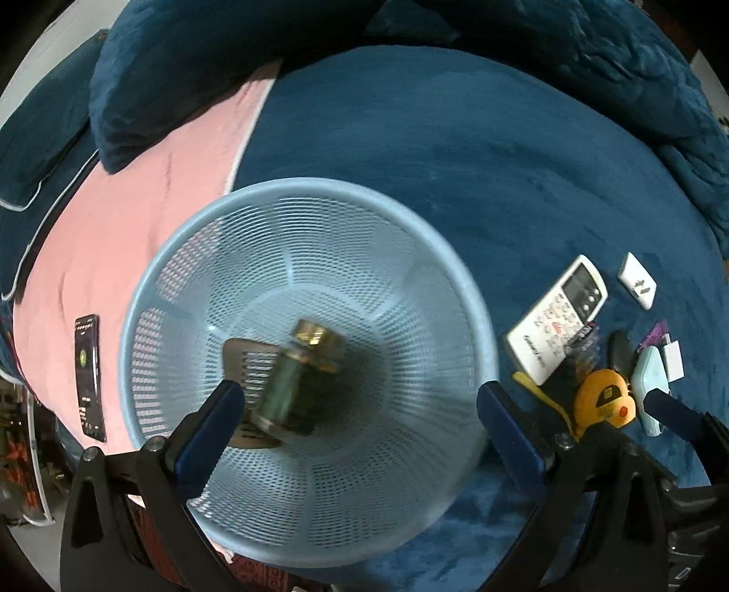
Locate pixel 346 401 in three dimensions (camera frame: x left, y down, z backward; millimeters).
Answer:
(13, 75, -207)

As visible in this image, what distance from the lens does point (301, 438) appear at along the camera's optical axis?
0.20m

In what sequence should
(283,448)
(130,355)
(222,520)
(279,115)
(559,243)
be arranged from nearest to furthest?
1. (222,520)
2. (130,355)
3. (283,448)
4. (559,243)
5. (279,115)

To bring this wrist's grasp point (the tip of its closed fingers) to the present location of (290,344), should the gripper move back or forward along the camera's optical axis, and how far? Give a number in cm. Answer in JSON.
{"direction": "forward", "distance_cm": 5.4}

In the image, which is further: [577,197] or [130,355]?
[577,197]

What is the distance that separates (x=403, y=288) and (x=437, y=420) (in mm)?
98

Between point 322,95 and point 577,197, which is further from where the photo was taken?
point 322,95

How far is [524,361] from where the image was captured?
0.641 feet

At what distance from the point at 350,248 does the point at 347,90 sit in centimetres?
27.9

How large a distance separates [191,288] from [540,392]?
1.000 feet

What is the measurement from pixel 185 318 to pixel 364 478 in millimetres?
195

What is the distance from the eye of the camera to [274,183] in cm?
17.7

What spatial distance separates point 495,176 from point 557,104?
0.29 meters

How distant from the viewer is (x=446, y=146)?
272mm

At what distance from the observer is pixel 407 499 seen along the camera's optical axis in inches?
5.43

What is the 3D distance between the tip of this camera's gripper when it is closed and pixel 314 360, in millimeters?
59

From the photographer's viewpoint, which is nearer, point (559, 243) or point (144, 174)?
point (559, 243)

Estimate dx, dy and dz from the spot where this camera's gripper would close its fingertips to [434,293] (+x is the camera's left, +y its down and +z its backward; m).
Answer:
(-0.045, -0.041, -0.043)

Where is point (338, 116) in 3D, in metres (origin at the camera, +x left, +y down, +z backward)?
(0.032, -0.236, -0.296)

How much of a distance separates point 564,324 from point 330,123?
33.8cm

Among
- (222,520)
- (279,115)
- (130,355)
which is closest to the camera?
(222,520)

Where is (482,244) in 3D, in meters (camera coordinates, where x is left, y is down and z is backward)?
(-0.108, -0.054, -0.236)

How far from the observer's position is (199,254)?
19.1 cm

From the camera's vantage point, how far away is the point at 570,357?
19.1 cm

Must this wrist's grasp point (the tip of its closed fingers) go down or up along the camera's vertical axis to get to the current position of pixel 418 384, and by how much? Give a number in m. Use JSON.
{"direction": "down", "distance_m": 0.024}

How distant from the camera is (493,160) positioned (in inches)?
10.40

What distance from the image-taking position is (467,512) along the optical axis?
6.78 inches
